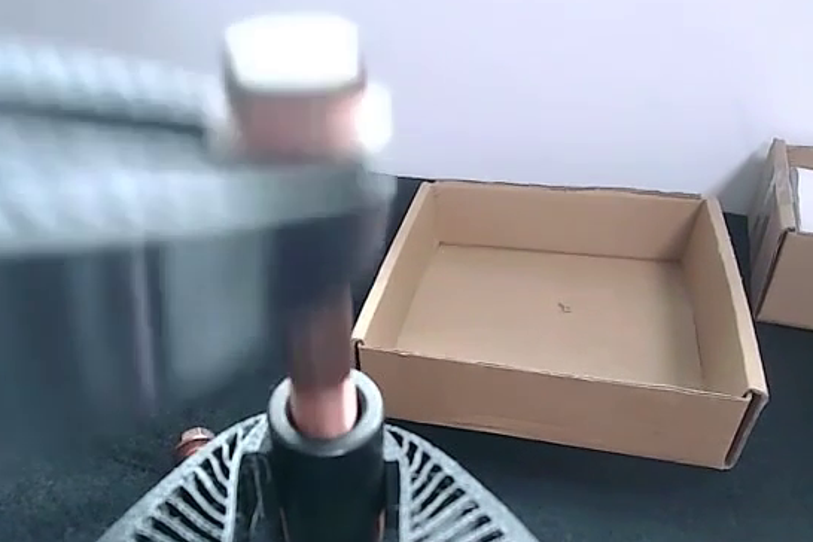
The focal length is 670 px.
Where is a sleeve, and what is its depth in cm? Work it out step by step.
Pixel: (323, 493)
Edge pixels: (271, 479), (385, 472)
Apparent size = √((385 − 271)² + (479 − 472)²) = 114 px
Real size ≈ 2.0 cm
Depth = focal length × real size / apparent size = 670 × 2.0 / 114 = 11.8 cm
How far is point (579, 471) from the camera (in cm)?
27.3
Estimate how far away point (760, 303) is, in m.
0.327
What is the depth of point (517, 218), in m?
0.389
